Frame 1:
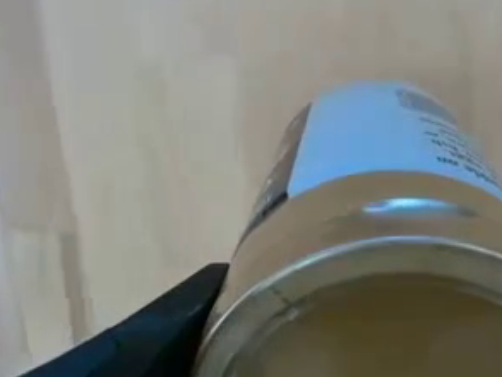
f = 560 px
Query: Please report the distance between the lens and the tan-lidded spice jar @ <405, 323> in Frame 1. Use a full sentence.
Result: The picture puts the tan-lidded spice jar @ <405, 323> in Frame 1 at a depth of 0.067 metres.
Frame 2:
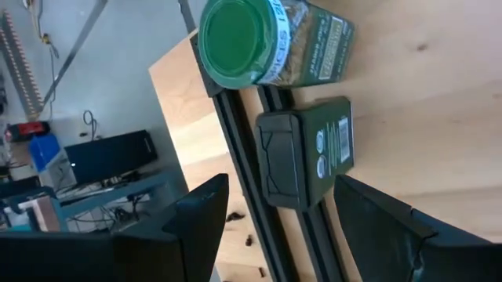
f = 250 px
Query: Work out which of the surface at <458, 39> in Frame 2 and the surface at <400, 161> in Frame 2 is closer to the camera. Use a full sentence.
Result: Between the surface at <400, 161> in Frame 2 and the surface at <458, 39> in Frame 2, the nearer to the camera turns out to be the surface at <458, 39> in Frame 2.
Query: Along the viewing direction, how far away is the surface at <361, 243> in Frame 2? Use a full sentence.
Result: The surface at <361, 243> in Frame 2 sits 0.080 metres from the camera.
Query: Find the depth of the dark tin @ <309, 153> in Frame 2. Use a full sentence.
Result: The dark tin @ <309, 153> in Frame 2 lies at roughly 0.141 metres from the camera.
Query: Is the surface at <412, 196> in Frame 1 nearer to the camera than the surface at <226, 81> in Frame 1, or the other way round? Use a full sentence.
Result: Weighing the surface at <226, 81> in Frame 1 against the surface at <412, 196> in Frame 1 for camera distance, the nearer is the surface at <412, 196> in Frame 1.
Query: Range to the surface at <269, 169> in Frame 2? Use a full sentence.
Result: The surface at <269, 169> in Frame 2 sits 0.155 metres from the camera.
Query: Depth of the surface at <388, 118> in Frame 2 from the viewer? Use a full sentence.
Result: The distance between the lens and the surface at <388, 118> in Frame 2 is 0.181 metres.
